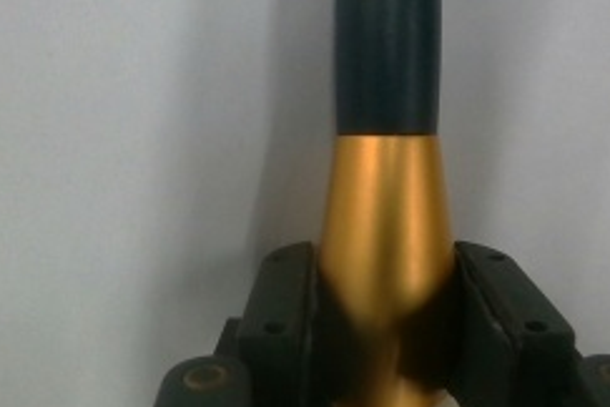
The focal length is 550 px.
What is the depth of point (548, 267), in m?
0.117
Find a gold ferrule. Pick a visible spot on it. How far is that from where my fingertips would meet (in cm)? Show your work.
Where the fingertips would meet: at (378, 290), depth ≈ 11.4 cm
Gold ferrule: at (385, 242), depth ≈ 7.9 cm
Ahead = object depth - fingertip depth = 7.9 - 11.4 = -3.5 cm
Right of the fingertips ≈ -0.2 cm
Down from the fingertips ≈ -0.9 cm
Straight-line distance = sqrt(ahead^2 + right^2 + down^2) = sqrt((-3.5)^2 + (-0.2)^2 + (-0.9)^2) = 3.6 cm
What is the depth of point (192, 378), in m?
0.066
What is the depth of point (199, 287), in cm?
10.1
